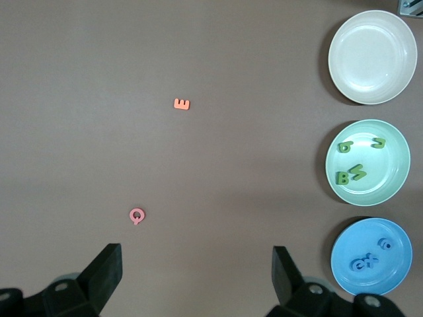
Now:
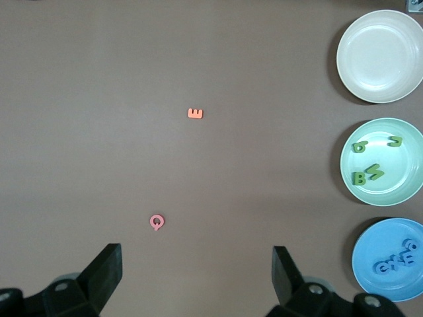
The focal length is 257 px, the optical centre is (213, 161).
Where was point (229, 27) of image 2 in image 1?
[221, 15]
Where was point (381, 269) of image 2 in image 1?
[357, 266]
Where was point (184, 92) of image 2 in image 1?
[171, 80]
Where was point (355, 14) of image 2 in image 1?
[349, 13]
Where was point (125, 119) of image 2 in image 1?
[106, 106]
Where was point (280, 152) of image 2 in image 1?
[267, 149]
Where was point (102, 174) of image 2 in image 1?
[79, 164]
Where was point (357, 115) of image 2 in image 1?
[344, 115]
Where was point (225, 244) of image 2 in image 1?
[207, 240]
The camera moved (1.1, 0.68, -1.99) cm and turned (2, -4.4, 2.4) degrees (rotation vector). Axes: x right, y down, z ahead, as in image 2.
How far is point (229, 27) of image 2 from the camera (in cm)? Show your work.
Same point in image 1: (221, 15)
Lens distortion: small
Corrected for the turn = (221, 15) rotated by (-2, 4.4, -2.4) degrees = (235, 25)
Parallax in x = 235 - 229 = 6 px, too small to triangulate
Estimated depth ≈ 57.6 cm
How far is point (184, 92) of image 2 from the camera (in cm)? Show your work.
Same point in image 1: (171, 80)
Lens distortion: small
Corrected for the turn = (171, 80) rotated by (-2, 4.4, -2.4) degrees = (188, 92)
Parallax in x = 188 - 184 = 4 px, too small to triangulate
Estimated depth ≈ 58.9 cm
